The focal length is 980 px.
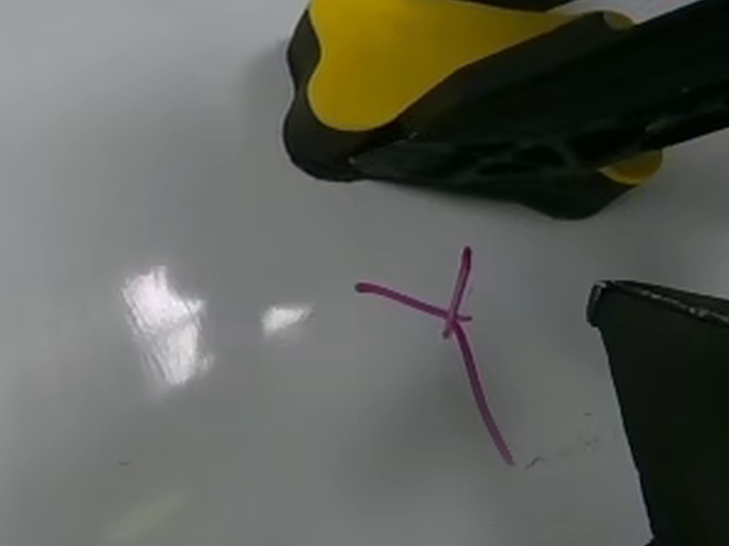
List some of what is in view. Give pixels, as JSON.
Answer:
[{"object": "whiteboard", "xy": [28, 79]}]

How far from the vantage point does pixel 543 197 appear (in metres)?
0.190

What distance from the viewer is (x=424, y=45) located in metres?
0.174

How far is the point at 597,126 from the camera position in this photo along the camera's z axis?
0.153 m

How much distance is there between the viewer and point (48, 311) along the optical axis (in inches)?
5.96

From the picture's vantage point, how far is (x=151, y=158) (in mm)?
170

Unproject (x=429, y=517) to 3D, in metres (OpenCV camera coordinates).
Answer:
(0.010, 0.040, 0.163)

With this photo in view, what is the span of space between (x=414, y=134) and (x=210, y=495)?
0.066 meters

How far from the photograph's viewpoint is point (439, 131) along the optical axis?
15.8cm

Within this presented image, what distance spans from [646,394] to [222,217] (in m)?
0.089

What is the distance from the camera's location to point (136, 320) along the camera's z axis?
0.158 meters

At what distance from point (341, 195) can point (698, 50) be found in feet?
0.213

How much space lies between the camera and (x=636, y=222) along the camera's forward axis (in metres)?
0.199

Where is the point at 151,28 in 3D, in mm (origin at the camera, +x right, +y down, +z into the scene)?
(-40, -47, 179)
